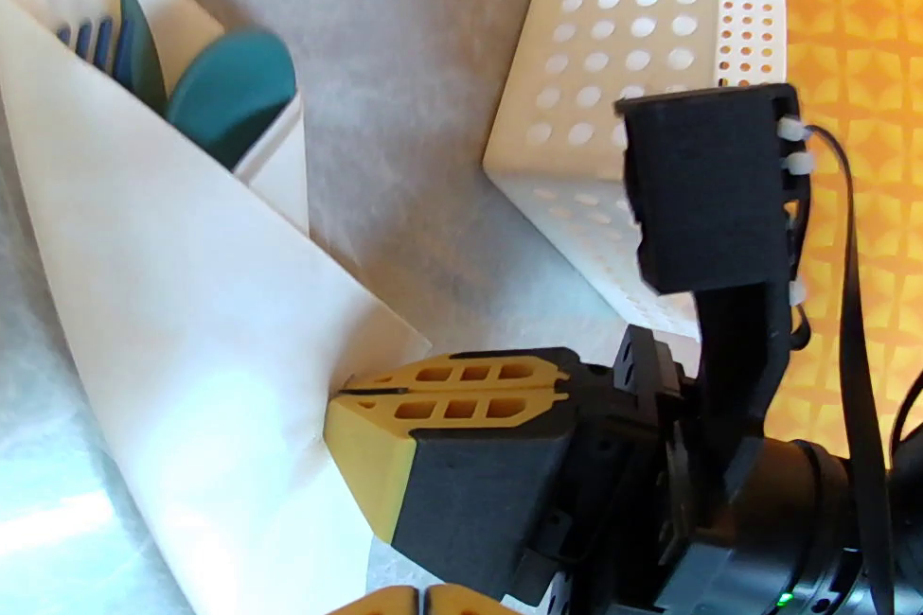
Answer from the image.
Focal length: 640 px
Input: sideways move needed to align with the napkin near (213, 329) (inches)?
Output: From here, 1.3 in to the left.
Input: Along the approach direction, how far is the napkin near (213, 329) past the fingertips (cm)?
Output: It's 5.5 cm.
